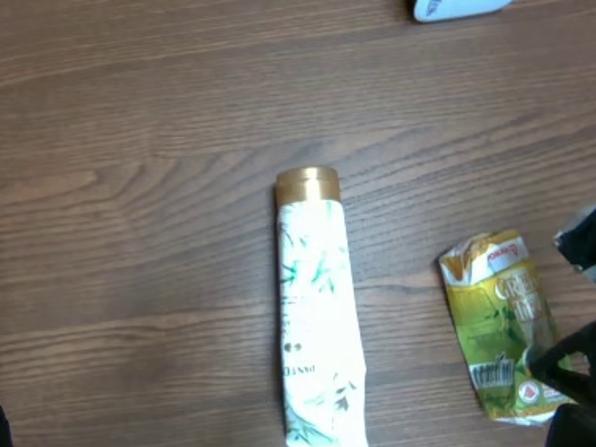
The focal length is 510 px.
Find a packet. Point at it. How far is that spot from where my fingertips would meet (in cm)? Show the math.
Where the fingertips would meet: pixel (262, 433), depth ≈ 9.5 cm
Packet: pixel (502, 315), depth ≈ 36.5 cm
Ahead = object depth - fingertip depth = 36.5 - 9.5 = 27.0 cm
Right of the fingertips ≈ 16.9 cm
Down from the fingertips ≈ 1.2 cm
Straight-line distance = √(ahead² + right² + down²) = √(27.0² + 16.9² + 1.2²) = 31.9 cm
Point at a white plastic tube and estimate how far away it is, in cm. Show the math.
Position in the image: (320, 329)
Opposite edges: (282, 317), (355, 312)
Size in the image = √((355 - 282)² + (317 - 312)²) = 73 px
Actual size ≈ 5.3 cm
Distance = focal length · actual size / size in the image = 510 · 5.3 / 73 = 37.0 cm
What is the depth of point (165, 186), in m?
0.411
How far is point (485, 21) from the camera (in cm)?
43.6
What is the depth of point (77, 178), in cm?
41.0
